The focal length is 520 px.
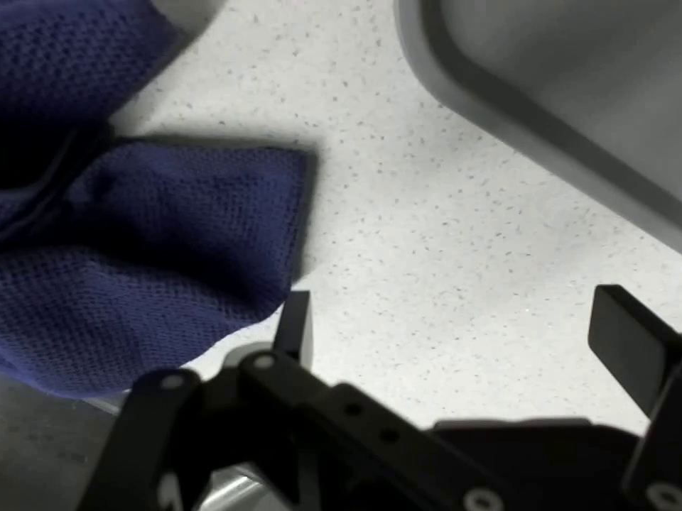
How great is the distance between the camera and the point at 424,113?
0.251 m

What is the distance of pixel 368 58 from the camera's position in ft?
0.774

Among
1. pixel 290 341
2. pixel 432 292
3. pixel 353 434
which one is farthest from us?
pixel 432 292

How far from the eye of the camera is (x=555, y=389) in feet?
1.240

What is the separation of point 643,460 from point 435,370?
0.298m

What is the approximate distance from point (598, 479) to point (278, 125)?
8.44 inches

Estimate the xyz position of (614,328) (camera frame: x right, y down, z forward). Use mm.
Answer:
(77, 21, 143)

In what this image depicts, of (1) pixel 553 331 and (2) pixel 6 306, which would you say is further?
(1) pixel 553 331

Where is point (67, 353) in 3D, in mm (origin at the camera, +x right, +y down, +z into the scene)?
(-140, 50, 270)

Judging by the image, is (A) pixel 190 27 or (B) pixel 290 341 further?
(A) pixel 190 27

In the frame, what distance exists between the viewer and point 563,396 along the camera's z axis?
38.2cm

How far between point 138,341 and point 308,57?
0.179 metres

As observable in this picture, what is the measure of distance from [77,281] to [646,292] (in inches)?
12.70

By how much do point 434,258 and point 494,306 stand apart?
0.057 meters

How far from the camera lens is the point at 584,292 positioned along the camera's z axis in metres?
0.319

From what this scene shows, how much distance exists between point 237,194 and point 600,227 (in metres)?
0.202

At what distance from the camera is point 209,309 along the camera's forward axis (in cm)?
27.0

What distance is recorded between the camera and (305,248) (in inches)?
11.97

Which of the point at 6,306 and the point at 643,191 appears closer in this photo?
the point at 6,306

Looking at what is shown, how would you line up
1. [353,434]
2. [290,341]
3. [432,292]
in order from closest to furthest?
[353,434] → [290,341] → [432,292]

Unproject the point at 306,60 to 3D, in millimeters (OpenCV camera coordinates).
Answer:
(-16, -89, 237)

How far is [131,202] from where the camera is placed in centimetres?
27.0

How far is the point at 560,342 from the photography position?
0.347 metres
